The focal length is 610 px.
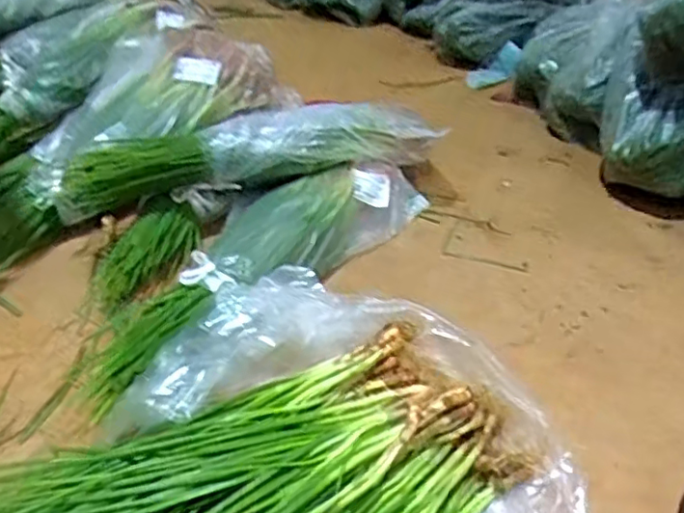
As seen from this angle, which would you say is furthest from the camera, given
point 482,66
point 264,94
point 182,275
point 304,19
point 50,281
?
point 304,19

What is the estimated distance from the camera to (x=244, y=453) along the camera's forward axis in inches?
21.83

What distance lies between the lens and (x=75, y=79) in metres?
1.069

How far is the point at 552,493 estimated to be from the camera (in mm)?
608

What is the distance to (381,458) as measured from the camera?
0.564 m

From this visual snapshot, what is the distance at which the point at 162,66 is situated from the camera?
0.997 meters

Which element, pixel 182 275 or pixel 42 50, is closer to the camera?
pixel 182 275

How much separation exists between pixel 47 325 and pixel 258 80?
0.545m

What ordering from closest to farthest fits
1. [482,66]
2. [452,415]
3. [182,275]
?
1. [452,415]
2. [182,275]
3. [482,66]

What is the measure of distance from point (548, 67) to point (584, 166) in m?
0.253

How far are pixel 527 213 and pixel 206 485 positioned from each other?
70.1 centimetres

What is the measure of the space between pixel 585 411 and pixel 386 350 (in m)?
0.251

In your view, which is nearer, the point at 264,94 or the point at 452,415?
the point at 452,415

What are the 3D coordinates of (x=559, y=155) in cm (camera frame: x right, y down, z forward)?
(42.5, -19.7, 118.8)

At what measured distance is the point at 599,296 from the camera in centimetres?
87.3

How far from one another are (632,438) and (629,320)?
0.210 metres

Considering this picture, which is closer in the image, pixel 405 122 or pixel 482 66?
pixel 405 122

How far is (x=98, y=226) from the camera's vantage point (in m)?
0.924

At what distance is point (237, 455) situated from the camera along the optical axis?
21.77 inches

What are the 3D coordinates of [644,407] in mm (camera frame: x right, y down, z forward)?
(369, 184, 739)

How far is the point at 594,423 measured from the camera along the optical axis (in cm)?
70.1

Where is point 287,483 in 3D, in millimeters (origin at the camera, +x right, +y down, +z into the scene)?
(-48, 203, 541)

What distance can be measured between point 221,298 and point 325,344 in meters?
0.153
